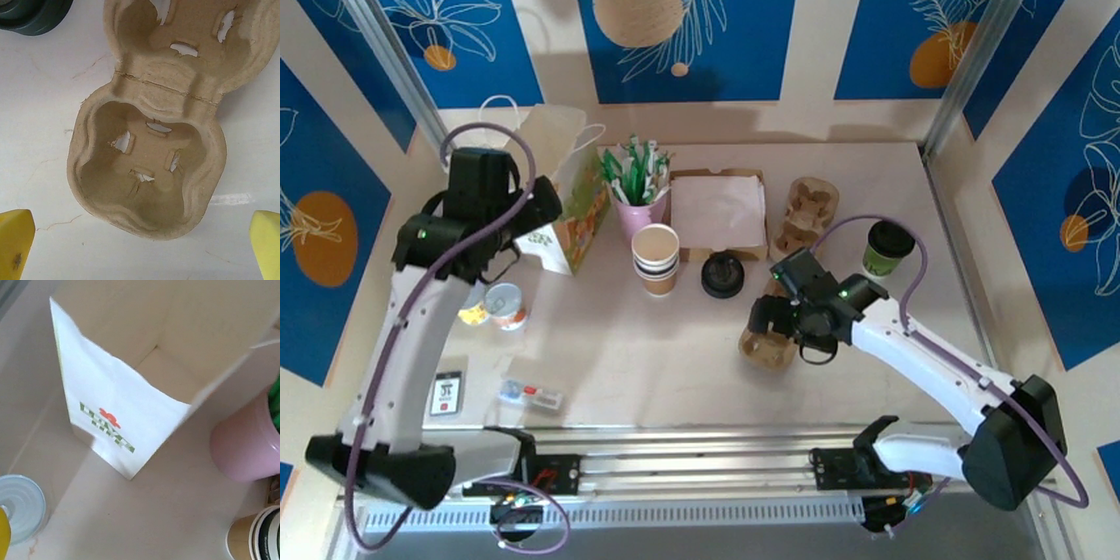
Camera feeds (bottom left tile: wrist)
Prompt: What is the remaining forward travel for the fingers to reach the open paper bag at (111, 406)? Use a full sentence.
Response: For the fingertips to be even with the open paper bag at (111, 406), the arm must advance 148 mm.

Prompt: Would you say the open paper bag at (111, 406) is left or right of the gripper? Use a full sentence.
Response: In this image, the open paper bag at (111, 406) sits on the gripper's left.

